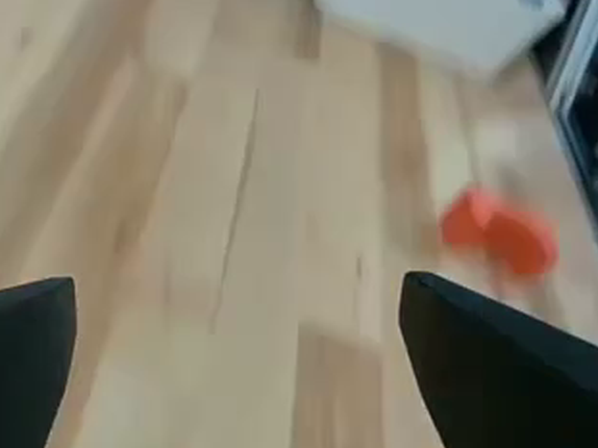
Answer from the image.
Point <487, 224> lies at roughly 408 millimetres from the camera.
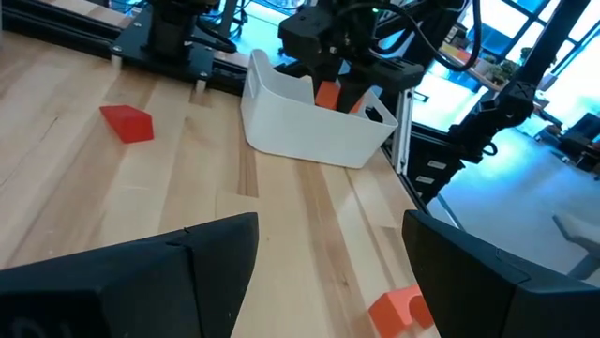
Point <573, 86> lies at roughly 3685 millimetres from the camera.
